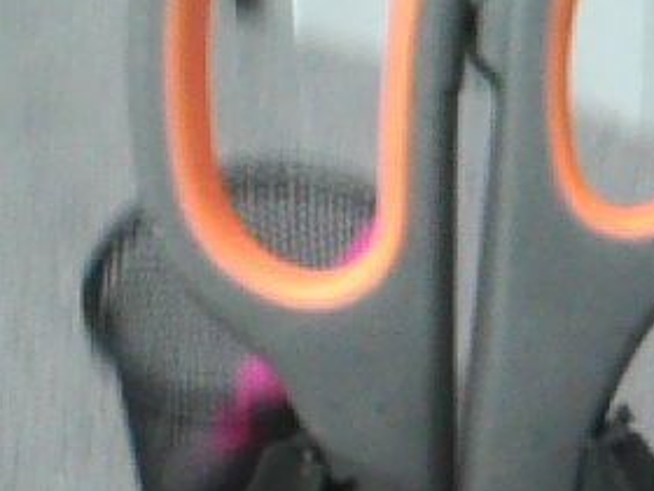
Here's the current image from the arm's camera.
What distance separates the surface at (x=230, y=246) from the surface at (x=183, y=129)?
1.3 cm
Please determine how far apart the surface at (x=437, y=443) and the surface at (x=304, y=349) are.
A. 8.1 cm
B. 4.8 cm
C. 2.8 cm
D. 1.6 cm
D. 1.6 cm
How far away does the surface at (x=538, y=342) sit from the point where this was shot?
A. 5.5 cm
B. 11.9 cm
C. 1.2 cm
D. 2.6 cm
B. 11.9 cm
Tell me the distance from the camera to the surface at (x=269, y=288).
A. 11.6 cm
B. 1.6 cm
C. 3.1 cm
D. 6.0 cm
A. 11.6 cm
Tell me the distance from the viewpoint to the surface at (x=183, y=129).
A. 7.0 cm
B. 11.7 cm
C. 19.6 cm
B. 11.7 cm
